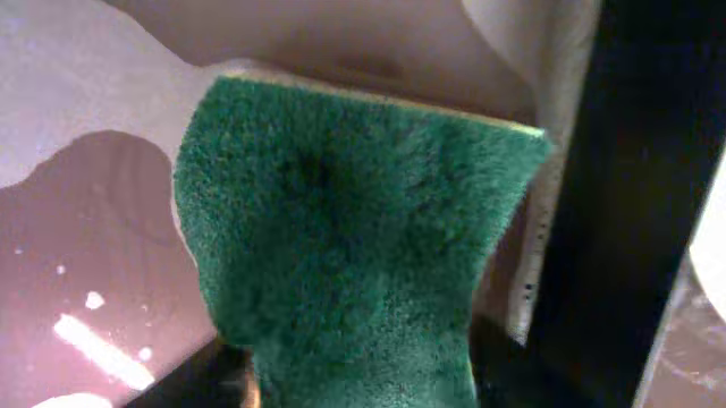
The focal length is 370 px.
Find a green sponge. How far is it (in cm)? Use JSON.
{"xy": [348, 190], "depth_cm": 7.4}
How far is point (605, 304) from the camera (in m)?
0.087
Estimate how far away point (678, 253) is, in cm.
7.2
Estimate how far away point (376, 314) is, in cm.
8.0
